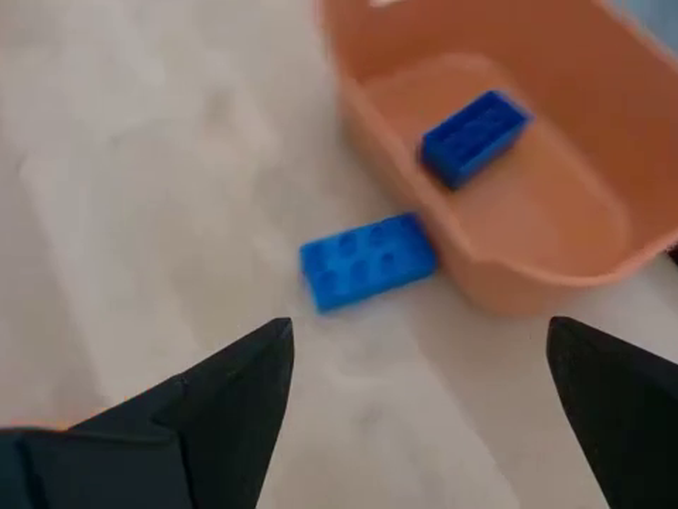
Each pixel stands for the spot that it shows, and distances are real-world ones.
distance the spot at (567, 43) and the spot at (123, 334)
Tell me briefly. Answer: 28.7 cm or so.
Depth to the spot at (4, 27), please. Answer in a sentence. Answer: It's roughly 32.0 cm from the lens.
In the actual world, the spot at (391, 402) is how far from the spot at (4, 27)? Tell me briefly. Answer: Around 34.6 cm, point to point.
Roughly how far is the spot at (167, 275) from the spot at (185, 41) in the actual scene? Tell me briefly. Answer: roughly 17.4 cm
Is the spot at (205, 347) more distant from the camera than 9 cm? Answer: Yes
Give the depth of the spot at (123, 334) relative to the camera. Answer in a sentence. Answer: I'd estimate 22.7 cm.
